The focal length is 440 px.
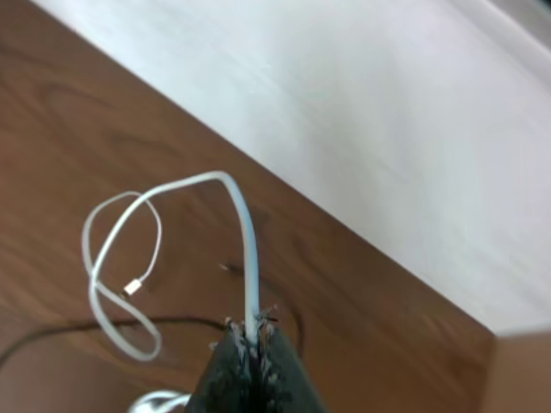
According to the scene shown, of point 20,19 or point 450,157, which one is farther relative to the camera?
point 20,19

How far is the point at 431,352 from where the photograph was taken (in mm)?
702

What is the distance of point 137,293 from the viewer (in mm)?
529

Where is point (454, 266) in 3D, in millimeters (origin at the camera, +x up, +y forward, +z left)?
(-89, 676, -266)

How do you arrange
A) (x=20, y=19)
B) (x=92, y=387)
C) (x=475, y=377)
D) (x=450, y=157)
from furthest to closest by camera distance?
(x=475, y=377) → (x=20, y=19) → (x=450, y=157) → (x=92, y=387)

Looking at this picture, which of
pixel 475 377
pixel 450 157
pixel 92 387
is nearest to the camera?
pixel 92 387

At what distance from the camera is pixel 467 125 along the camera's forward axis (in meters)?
0.477

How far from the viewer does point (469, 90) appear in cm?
44.6

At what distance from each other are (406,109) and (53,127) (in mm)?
435

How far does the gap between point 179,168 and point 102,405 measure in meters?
0.313

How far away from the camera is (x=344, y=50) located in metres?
0.466

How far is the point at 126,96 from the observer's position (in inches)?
24.13

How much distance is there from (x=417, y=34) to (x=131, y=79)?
399 millimetres

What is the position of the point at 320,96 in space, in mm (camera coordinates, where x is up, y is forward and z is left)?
(130, 527, -52)

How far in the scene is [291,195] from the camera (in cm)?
68.3

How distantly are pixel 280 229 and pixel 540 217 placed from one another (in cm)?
32.7

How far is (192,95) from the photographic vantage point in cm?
61.6

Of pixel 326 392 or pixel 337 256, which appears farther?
pixel 337 256

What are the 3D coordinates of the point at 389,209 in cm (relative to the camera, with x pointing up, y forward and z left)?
(-0.4, 63.6, -16.0)

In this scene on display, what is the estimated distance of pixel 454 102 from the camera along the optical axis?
462 millimetres

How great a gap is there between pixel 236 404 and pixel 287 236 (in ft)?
1.942

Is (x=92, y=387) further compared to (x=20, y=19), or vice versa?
(x=20, y=19)

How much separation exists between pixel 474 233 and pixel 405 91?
0.784ft
